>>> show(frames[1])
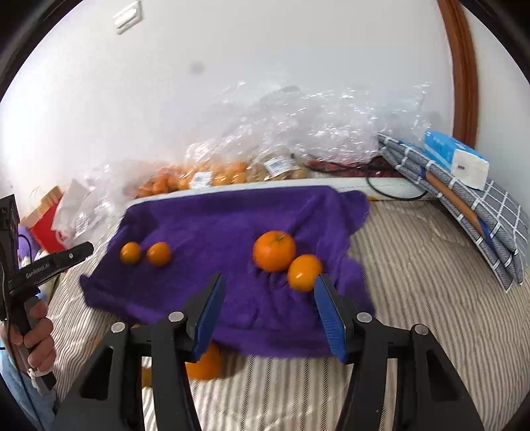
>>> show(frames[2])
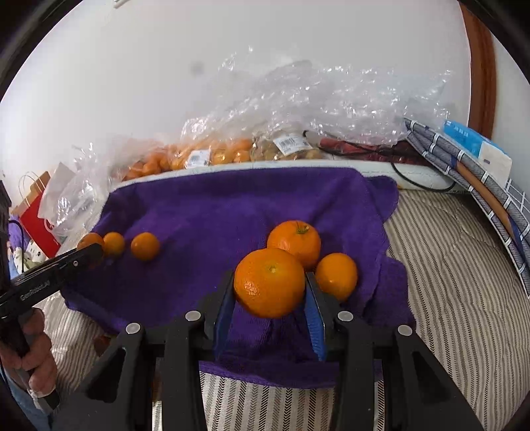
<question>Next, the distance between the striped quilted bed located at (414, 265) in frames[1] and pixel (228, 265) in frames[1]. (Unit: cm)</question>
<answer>About 21.5 centimeters</answer>
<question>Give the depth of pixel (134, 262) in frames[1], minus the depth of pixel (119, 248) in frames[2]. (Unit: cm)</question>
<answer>5.0 centimeters</answer>
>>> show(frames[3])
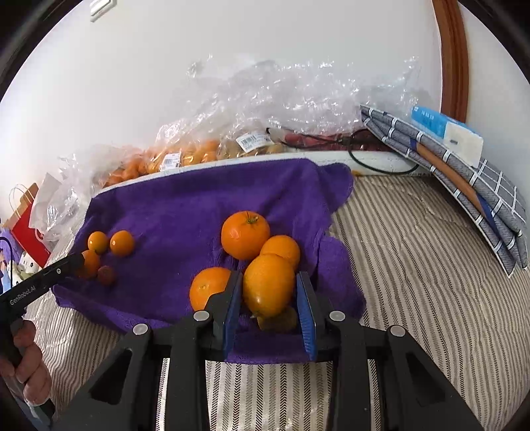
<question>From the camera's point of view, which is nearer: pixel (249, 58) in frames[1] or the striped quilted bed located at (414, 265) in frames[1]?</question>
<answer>The striped quilted bed located at (414, 265) in frames[1]</answer>
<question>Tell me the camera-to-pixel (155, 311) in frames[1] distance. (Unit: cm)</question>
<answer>About 15.7 centimeters</answer>
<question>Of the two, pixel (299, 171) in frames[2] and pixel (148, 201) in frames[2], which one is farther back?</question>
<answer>Pixel (148, 201) in frames[2]</answer>
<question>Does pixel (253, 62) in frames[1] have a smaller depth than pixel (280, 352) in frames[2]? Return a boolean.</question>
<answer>False</answer>
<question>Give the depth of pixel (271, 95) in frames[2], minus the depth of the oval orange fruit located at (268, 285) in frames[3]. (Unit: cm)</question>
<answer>20.6 centimeters</answer>
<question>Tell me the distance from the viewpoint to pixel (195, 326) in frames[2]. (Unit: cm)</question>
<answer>About 7.0 centimeters</answer>
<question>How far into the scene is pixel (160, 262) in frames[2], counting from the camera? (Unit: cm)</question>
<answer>About 19.1 centimeters</answer>
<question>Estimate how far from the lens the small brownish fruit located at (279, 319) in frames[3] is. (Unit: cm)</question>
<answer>About 11.6 centimeters</answer>
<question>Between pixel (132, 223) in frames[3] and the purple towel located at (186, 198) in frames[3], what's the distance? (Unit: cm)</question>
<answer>About 9.3 centimeters</answer>
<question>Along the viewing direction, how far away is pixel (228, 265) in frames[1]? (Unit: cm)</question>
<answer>About 23.1 centimeters</answer>
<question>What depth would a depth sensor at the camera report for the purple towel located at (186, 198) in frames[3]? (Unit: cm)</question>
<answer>About 26.6 centimeters</answer>
